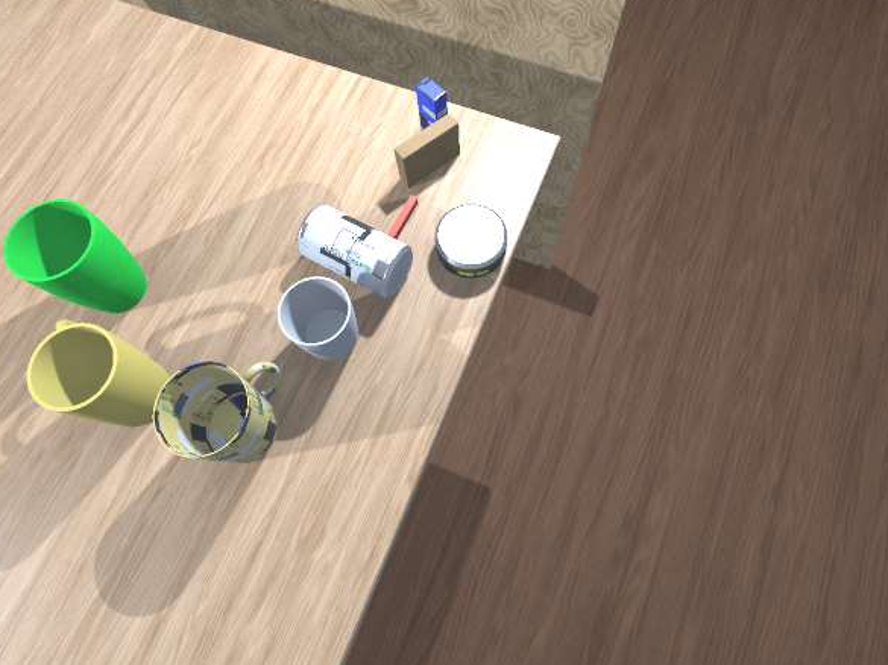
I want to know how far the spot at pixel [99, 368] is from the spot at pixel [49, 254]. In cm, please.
13.9
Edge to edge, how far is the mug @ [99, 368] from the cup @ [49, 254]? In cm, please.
2.4
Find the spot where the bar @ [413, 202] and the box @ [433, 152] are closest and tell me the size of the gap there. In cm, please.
1.8
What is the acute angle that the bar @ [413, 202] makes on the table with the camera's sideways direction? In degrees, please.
63
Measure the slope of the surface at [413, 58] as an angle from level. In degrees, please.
90
